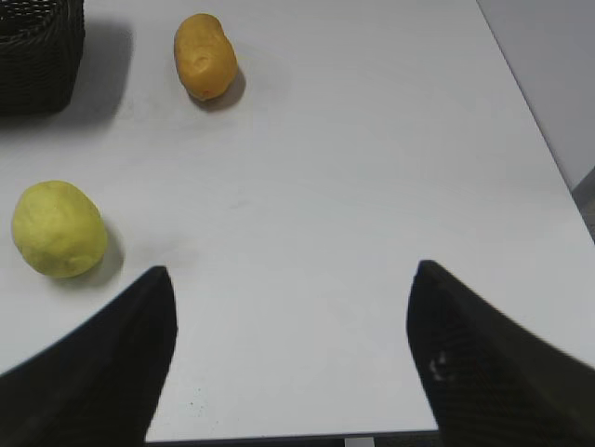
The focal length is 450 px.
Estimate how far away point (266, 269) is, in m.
0.367
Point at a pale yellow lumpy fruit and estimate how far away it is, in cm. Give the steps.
Pixel: (59, 230)
Edges: (35, 184), (80, 275)
Apparent size = √((80 - 35)² + (275 - 184)²) = 102 px
True size ≈ 7.4 cm
Depth = focal length · true size / apparent size = 450 · 7.4 / 102 = 32.6 cm
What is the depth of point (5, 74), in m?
0.395
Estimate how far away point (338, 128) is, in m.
0.459
